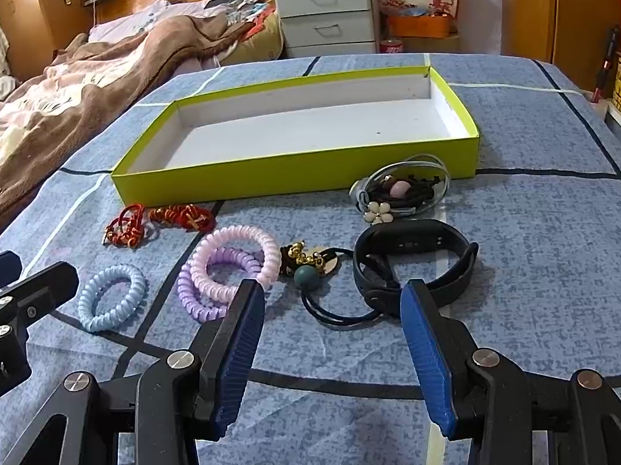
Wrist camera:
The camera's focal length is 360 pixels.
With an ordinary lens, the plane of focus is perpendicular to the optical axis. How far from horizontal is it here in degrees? 47
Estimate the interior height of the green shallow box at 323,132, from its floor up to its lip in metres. 0.03
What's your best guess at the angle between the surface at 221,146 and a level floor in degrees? 1
